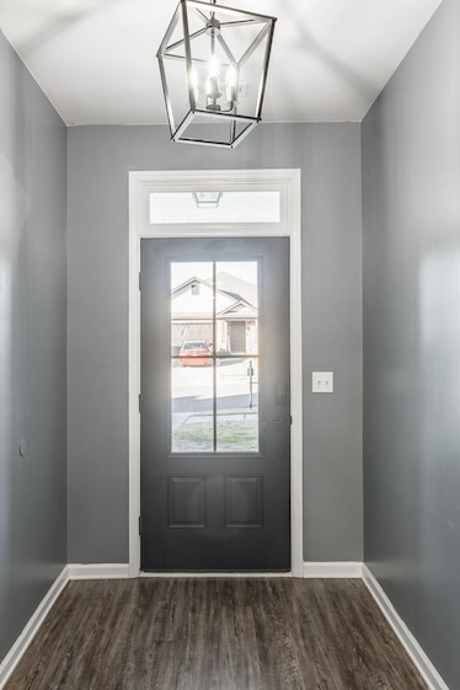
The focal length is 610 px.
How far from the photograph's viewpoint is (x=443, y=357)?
232 centimetres

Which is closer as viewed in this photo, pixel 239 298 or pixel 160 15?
pixel 160 15

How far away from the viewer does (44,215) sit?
3.09 metres

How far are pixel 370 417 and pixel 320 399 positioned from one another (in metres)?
0.31

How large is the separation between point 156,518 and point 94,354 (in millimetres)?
1023

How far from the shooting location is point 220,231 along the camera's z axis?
3522mm

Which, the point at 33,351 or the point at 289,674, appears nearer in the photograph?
the point at 289,674

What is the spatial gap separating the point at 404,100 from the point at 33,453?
2.34m

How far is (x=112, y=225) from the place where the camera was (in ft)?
11.6

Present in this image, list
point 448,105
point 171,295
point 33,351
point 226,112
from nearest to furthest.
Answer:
point 226,112, point 448,105, point 33,351, point 171,295

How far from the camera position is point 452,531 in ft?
7.24

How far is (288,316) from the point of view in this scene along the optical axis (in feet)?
11.6

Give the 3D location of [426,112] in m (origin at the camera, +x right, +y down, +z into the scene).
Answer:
(0.79, -0.93, 2.53)

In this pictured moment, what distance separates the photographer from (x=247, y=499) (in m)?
3.51

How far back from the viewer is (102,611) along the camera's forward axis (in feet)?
9.80

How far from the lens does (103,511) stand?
345 centimetres

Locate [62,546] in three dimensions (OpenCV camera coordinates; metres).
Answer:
(-0.95, 1.15, 3.34)

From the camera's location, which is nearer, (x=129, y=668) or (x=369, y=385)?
(x=129, y=668)

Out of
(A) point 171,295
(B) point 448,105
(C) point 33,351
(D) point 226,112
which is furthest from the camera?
(A) point 171,295

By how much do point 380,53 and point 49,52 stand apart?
1440 mm

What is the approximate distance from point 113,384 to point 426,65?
2202 millimetres

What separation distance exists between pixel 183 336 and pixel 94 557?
139 centimetres

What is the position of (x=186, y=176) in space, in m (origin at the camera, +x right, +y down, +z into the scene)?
(-0.25, -0.95, 3.51)
